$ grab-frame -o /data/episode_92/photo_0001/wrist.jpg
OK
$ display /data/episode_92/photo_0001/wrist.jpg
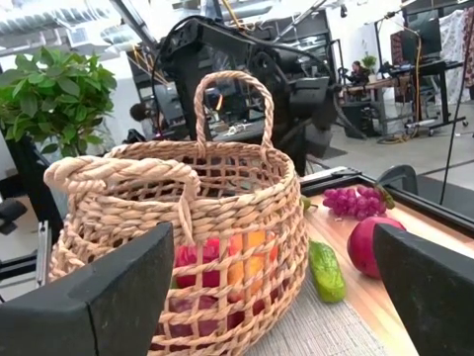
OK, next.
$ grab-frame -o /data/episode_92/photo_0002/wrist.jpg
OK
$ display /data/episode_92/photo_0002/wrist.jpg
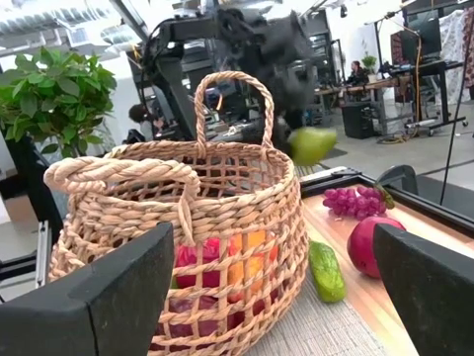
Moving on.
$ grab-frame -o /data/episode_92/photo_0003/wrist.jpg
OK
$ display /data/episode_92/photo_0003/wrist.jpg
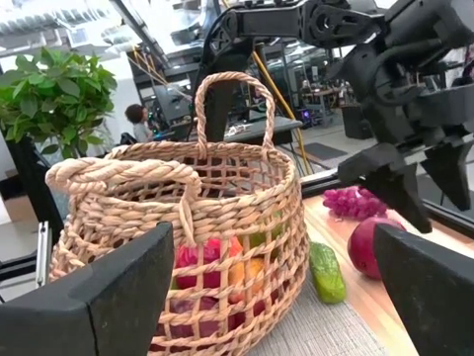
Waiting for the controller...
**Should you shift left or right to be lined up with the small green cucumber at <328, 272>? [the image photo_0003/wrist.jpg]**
Right

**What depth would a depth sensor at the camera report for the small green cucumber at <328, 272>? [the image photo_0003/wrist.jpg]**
Roughly 15.9in

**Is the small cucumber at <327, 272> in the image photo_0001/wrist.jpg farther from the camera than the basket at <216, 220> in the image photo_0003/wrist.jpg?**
Yes

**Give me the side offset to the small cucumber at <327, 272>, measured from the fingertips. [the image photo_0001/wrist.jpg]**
3.4in right

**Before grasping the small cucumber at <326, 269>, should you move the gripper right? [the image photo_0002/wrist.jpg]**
Yes

